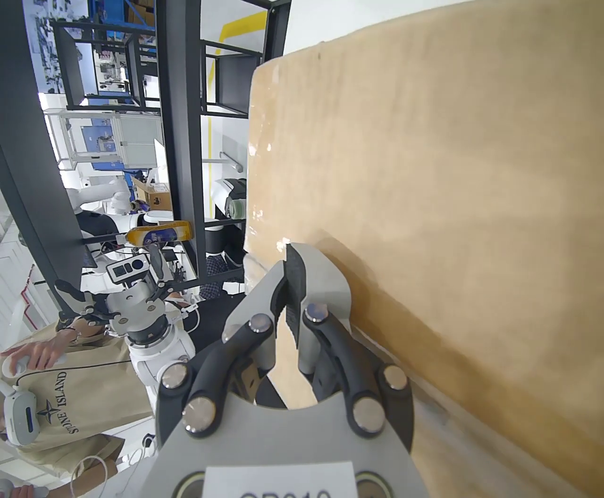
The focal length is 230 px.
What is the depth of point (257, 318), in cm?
8.0
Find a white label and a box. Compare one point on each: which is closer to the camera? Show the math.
White label: pixel (317, 479), depth ≈ 5.1 cm
Box: pixel (154, 194), depth ≈ 130.4 cm
Compare the depths: 5.1 < 130.4
Closer to the camera: white label
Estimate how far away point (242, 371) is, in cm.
7.3
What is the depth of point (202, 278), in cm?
66.1
